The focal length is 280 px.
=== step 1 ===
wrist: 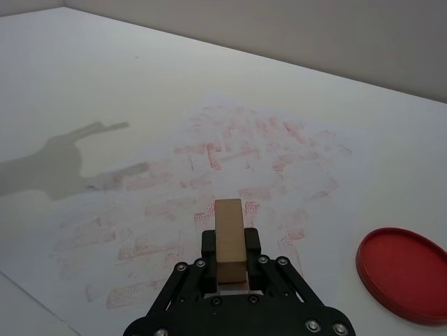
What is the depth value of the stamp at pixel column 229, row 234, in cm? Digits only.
16.1

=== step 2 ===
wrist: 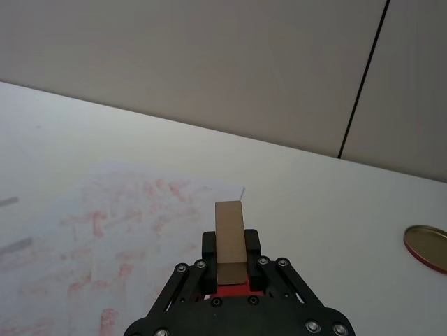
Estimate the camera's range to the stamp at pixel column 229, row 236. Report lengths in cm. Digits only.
16.1

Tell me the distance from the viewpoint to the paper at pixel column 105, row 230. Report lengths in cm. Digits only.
28.8

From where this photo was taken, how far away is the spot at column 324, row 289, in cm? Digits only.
24.6

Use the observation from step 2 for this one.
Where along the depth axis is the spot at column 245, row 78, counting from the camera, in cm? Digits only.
48.6

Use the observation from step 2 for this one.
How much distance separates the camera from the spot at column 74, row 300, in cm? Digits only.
21.9

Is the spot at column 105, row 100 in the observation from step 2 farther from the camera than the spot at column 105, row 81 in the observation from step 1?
yes

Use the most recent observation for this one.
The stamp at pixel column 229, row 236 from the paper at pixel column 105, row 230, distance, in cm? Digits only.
18.2

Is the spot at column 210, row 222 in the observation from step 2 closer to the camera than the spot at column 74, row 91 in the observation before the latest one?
yes

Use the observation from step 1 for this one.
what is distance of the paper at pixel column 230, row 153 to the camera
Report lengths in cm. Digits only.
27.3

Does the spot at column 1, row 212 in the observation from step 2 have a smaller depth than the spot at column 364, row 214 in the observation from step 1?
no

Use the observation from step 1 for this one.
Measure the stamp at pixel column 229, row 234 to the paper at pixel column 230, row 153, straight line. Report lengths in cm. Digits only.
12.4

